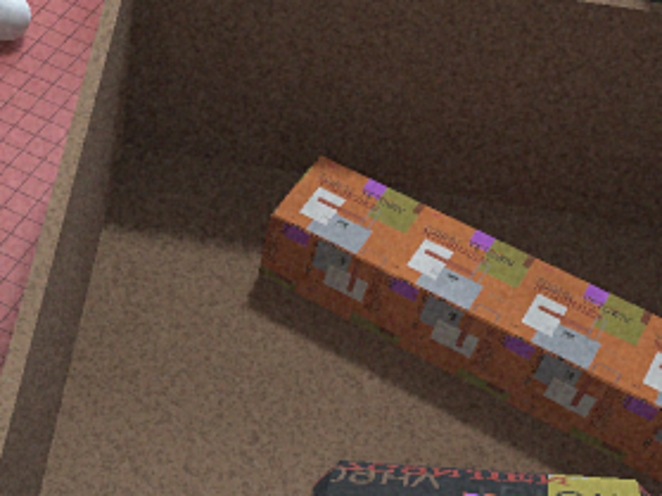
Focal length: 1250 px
What's the as-the-crow-flies distance from the surface at <596, 259> to the surface at <195, 15> in metres? Format: JSON
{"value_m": 0.218}
Judge whether the bulb at <8, 10> lies more than 0.3 m away from the camera. Format: JSON
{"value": true}
How far does the box at <499, 319> lie from the point of view of this shot in metres? Format: JSON
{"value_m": 0.518}
How far does the camera sit from the surface at <209, 191> in metres? Format: JSON
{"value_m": 0.592}
please estimate depth for the surface at <153, 428>
I need it in metres. Format: JSON
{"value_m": 0.498}
Estimate the true distance between the surface at <499, 385> and the box at <499, 319>. I need it in metres. Format: JSON
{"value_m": 0.034}
Please tell me whether the surface at <596, 259> or the surface at <480, 309> is farther from the camera. Format: JSON
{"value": "surface at <596, 259>"}
Does the gap between the lens and the surface at <554, 342> exceed 0.22 m? Format: JSON
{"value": true}
